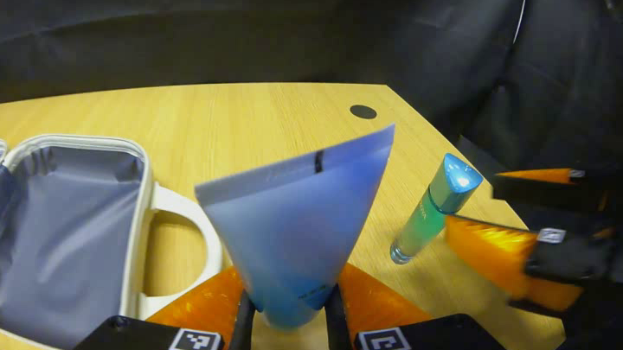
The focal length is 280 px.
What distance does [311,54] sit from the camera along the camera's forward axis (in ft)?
1.65

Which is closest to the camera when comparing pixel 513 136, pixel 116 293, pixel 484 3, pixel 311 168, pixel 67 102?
pixel 311 168

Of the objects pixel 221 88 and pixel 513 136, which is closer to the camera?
pixel 221 88

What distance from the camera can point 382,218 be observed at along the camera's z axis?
0.32 m

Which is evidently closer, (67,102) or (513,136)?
(67,102)

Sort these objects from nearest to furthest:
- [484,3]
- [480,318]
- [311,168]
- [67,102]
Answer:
[311,168]
[480,318]
[67,102]
[484,3]

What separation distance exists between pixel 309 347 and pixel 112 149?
28.8 cm

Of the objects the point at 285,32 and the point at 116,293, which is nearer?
the point at 116,293

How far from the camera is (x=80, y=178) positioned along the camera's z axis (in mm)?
240

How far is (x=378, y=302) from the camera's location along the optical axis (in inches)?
4.06

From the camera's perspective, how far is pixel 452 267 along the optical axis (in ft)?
0.90

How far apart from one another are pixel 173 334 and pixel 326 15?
55.6 centimetres

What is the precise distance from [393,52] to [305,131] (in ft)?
1.09

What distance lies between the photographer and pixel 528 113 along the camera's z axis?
546 mm

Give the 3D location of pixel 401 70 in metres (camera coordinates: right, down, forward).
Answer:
(0.218, -0.276, 0.585)

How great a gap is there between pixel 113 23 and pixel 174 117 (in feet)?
0.80

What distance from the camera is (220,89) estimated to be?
19.12 inches

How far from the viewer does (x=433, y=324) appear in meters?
0.07

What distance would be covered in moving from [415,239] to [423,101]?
1.792 ft

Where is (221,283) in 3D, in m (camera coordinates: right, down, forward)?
(-0.042, 0.061, 0.119)

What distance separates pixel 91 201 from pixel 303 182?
0.950 ft

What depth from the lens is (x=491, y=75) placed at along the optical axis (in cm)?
61.1

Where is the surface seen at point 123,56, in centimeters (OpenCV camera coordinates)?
(-35.3, -24.2, 37.8)
